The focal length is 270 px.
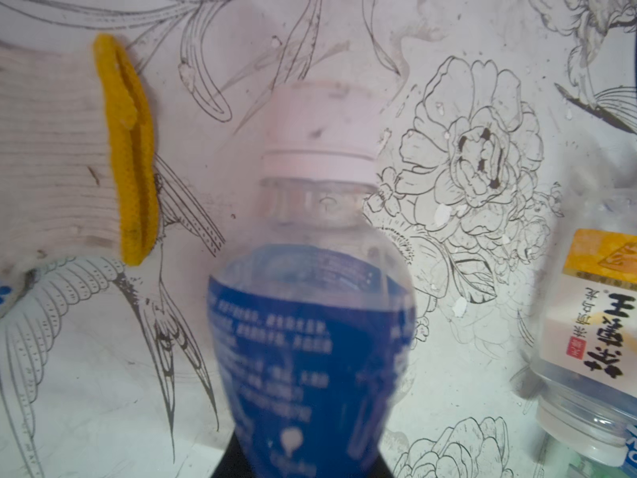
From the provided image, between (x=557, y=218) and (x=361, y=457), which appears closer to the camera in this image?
(x=361, y=457)

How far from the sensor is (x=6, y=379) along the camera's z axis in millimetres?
96

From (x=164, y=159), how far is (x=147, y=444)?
118mm

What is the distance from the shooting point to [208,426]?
0.414ft

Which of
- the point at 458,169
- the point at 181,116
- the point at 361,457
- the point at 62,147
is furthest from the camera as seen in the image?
the point at 458,169

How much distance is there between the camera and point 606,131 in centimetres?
21.0

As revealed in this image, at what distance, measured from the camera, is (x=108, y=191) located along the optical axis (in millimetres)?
92

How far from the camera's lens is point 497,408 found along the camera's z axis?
0.659ft

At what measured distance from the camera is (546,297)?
0.633ft

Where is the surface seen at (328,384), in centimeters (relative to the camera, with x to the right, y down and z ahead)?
(0.2, 3.3, 6.6)

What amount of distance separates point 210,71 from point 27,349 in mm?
126

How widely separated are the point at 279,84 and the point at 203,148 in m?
0.044

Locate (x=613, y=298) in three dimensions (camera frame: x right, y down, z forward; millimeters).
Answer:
(171, 32, 167)

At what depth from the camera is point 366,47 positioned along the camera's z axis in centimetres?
13.4

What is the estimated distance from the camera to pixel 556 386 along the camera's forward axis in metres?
0.179

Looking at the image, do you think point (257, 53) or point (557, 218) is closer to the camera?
point (257, 53)

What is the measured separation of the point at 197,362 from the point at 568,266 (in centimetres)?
22.8

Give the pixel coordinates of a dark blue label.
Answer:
[305,330]
